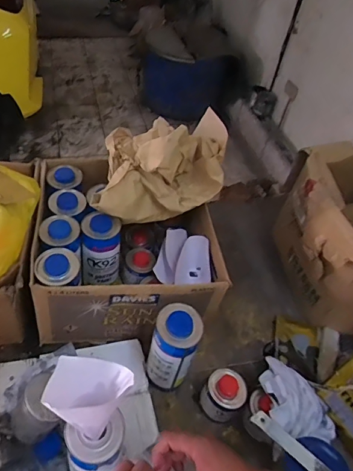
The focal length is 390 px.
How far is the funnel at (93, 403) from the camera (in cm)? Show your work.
Edges: (126, 367), (82, 435)
Real size ≈ 11.5 cm
Size in pixels = √((126 − 82)² + (435 − 367)²) = 81 px
Distance from the camera = focal length × real size ÷ size in pixels = 390 × 11.5 ÷ 81 = 55.4 cm
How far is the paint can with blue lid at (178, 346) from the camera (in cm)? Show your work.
Edges: (187, 304), (158, 388)
Real size ≈ 16.7 cm
Size in pixels = √((187 − 158)² + (388 − 304)²) = 89 px
Distance from the camera = focal length × real size ÷ size in pixels = 390 × 16.7 ÷ 89 = 73.2 cm
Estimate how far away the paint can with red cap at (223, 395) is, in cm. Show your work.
Edges: (223, 368), (223, 422)
Real size ≈ 10.5 cm
Size in pixels = 422 − 368 = 54 px
Distance from the camera = focal length × real size ÷ size in pixels = 390 × 10.5 ÷ 54 = 75.8 cm
